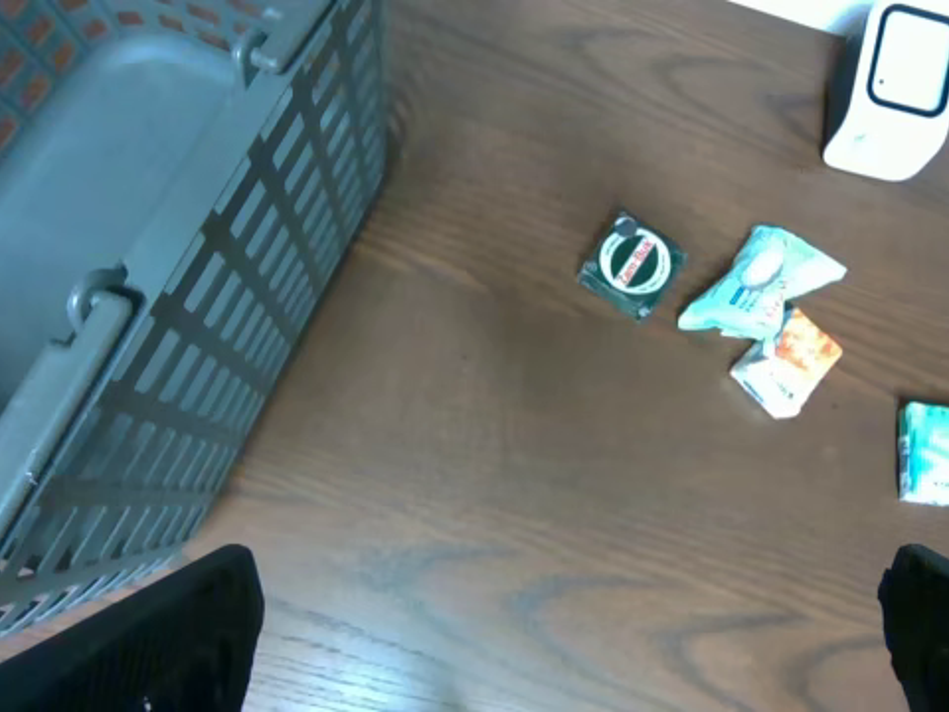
Prompt: Determine the axial distance between the fingertips and the packet @ <783, 267>. (in m) Number only.
Response: 0.404

Prompt: Gripper needs to go left or right to reach the packet @ <783, 267>?
Response: right

